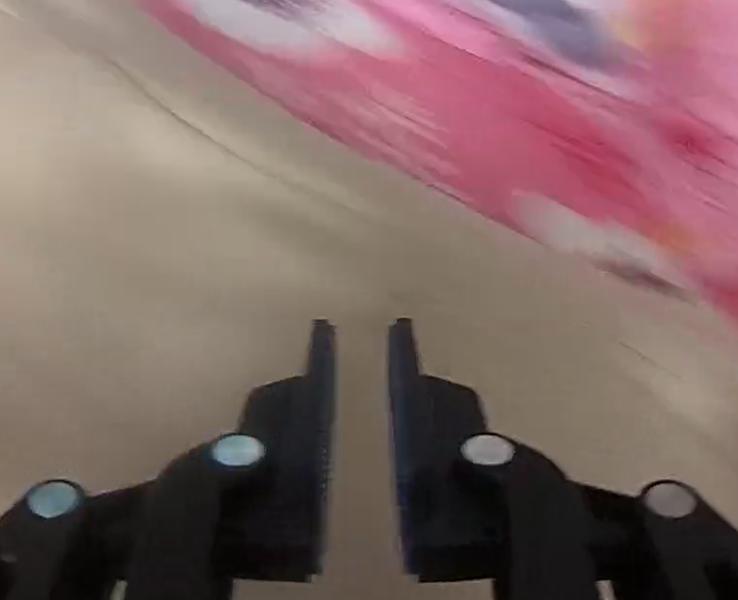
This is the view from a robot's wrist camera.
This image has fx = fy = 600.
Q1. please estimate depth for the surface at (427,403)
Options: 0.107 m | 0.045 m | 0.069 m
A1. 0.107 m

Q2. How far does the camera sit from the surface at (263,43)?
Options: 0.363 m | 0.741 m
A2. 0.363 m

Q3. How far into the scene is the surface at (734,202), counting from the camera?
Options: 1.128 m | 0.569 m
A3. 0.569 m

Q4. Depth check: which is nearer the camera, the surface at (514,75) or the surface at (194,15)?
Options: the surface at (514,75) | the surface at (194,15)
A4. the surface at (194,15)

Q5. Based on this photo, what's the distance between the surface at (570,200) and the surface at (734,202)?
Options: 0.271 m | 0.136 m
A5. 0.271 m

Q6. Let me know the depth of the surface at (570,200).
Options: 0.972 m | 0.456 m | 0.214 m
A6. 0.456 m

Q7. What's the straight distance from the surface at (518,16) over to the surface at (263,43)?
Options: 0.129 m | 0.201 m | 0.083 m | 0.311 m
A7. 0.311 m

